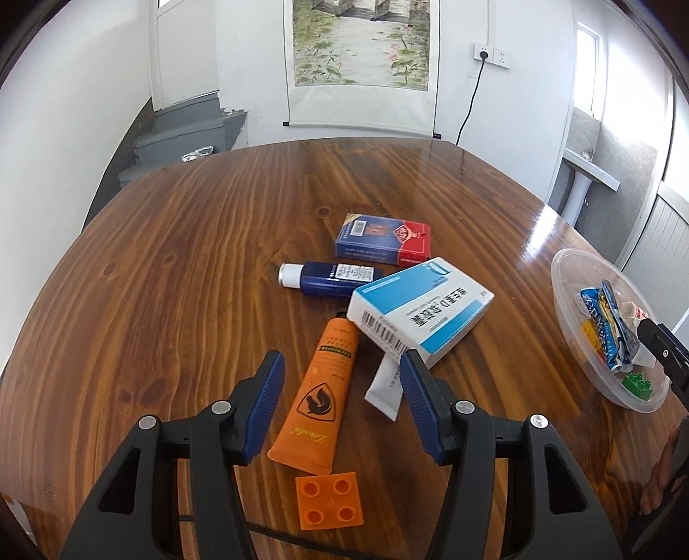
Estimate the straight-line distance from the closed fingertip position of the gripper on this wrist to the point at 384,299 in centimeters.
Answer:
5.0

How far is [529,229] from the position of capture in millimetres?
319

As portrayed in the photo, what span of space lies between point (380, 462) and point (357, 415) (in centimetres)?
3.5

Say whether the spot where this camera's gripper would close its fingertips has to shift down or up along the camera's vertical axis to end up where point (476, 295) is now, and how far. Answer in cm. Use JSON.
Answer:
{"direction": "up", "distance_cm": 2.9}

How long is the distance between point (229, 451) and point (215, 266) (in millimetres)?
228

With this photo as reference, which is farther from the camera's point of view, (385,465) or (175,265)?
(175,265)

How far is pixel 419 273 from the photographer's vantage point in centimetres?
19.7

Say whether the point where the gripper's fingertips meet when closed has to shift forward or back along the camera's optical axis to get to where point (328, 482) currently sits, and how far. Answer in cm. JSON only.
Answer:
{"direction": "back", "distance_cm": 2.4}

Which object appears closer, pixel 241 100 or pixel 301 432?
pixel 301 432

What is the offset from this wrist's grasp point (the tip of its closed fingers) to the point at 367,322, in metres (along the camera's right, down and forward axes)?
(0.017, -0.014, 0.031)

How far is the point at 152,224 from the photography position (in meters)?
0.332

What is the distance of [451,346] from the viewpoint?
15.8cm

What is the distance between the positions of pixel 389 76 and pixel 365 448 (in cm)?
129.0

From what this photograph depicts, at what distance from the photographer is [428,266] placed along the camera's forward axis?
21.0 centimetres

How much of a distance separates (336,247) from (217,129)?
1.323 metres

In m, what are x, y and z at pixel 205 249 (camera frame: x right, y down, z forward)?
(-0.156, -0.044, 0.277)

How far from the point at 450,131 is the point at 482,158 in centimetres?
19.5

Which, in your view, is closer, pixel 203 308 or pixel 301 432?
pixel 301 432

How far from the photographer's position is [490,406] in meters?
0.150

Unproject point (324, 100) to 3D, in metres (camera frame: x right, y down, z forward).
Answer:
(-0.075, -0.904, 1.044)

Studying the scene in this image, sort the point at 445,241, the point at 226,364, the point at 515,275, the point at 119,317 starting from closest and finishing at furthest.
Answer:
the point at 226,364 < the point at 119,317 < the point at 515,275 < the point at 445,241

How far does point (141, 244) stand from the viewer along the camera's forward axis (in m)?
0.294

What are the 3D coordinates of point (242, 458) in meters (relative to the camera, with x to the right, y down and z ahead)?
(-0.028, 0.049, 0.061)

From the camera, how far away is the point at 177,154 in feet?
4.083

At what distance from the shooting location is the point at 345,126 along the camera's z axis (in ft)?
3.656

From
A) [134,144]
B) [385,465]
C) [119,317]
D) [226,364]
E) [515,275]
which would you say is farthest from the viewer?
[134,144]

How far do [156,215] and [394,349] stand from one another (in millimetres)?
426
